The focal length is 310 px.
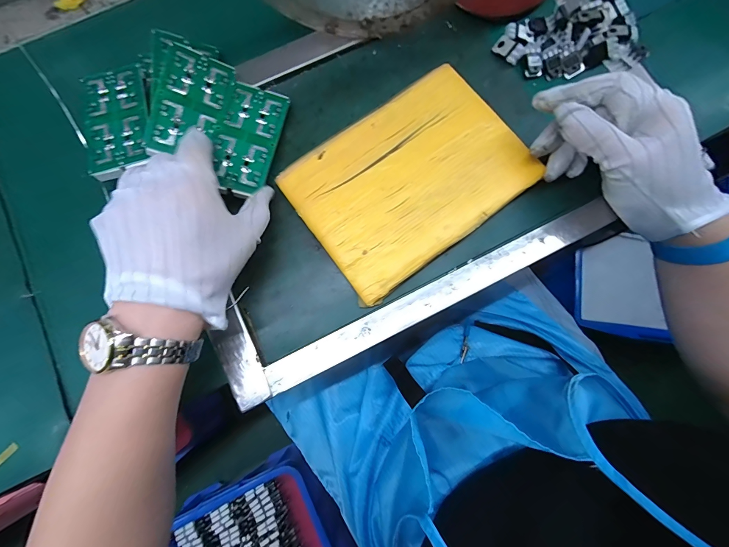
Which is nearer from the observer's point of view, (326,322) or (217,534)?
(326,322)

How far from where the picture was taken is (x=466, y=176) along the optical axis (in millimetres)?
274

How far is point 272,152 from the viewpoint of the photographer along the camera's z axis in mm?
285

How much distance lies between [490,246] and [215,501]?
2.973ft

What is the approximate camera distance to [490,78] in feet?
1.012

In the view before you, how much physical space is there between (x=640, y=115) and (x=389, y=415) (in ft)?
1.281

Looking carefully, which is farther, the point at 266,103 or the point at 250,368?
the point at 266,103

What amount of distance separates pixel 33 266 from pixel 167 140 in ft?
0.563

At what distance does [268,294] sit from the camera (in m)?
0.273

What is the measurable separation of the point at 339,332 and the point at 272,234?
107mm

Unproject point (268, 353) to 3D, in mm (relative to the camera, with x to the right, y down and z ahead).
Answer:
(-79, 66, 259)

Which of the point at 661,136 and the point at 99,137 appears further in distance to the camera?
the point at 99,137

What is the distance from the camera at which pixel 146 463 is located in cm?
21.2

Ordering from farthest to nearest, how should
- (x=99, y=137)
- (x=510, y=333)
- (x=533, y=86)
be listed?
1. (x=510, y=333)
2. (x=533, y=86)
3. (x=99, y=137)

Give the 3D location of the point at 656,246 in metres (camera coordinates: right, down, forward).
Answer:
(0.253, -0.024, 0.272)

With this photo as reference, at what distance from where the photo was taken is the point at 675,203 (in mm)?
223

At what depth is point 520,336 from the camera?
1.452 ft

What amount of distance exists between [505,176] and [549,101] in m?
0.061

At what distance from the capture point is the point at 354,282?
0.865 ft

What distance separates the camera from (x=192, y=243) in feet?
0.655

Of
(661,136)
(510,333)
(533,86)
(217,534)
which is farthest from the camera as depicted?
(217,534)

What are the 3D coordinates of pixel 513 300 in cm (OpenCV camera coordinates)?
(23.0, 4.1, 48.8)

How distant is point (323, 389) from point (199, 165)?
332 millimetres
